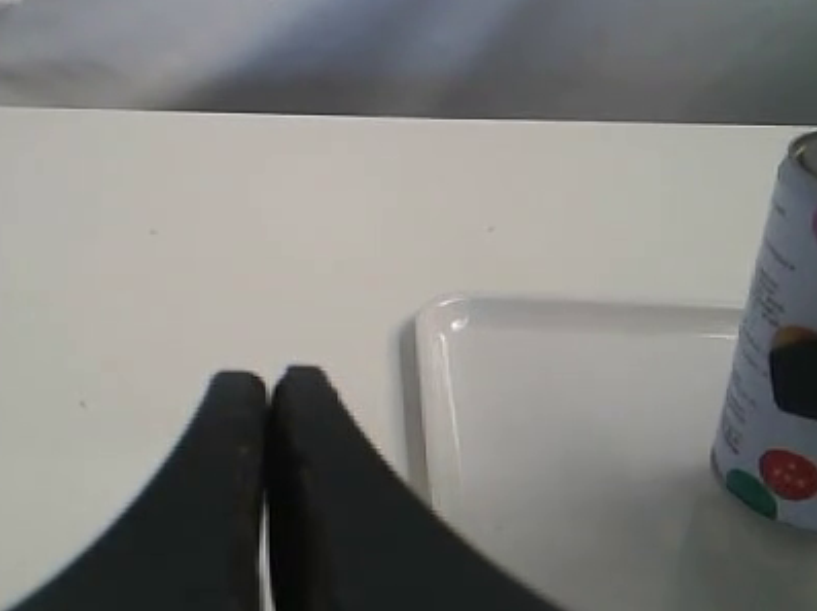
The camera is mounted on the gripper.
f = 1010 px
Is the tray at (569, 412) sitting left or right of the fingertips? My answer: right.
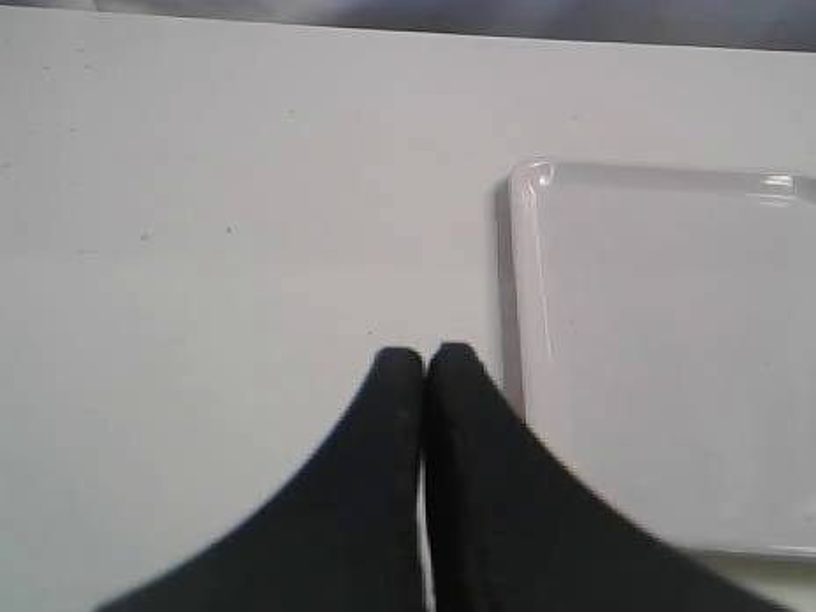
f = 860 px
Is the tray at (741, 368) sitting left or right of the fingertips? My answer: right.
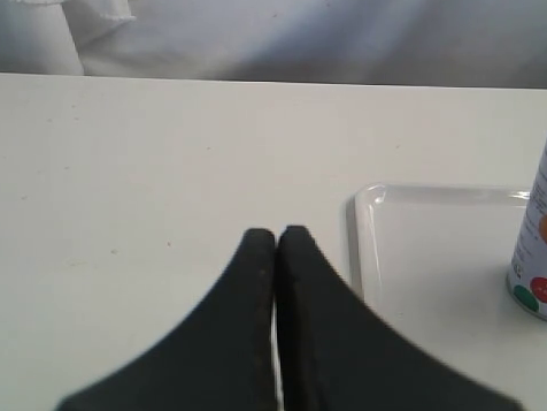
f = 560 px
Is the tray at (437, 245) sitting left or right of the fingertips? My answer: right.
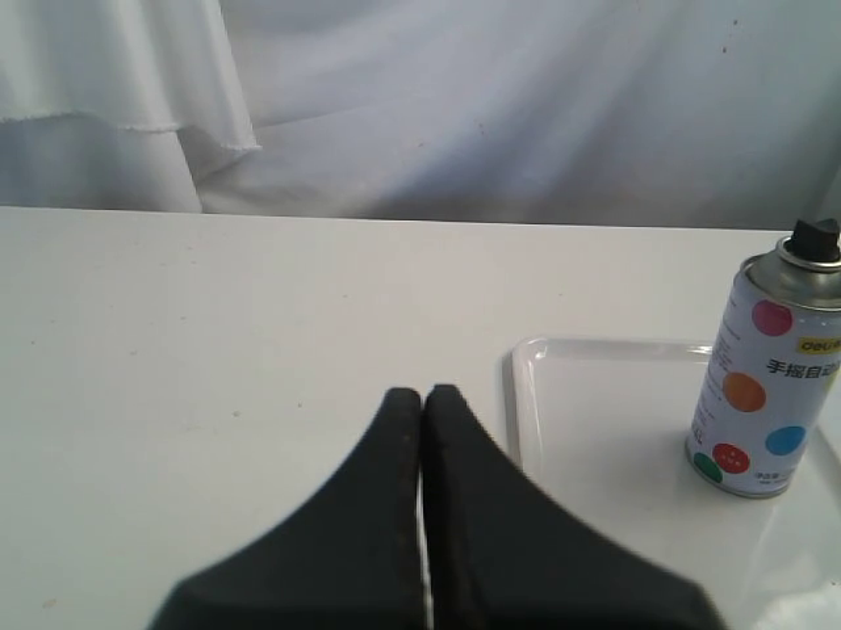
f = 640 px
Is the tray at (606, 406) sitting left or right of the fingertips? My answer: right.
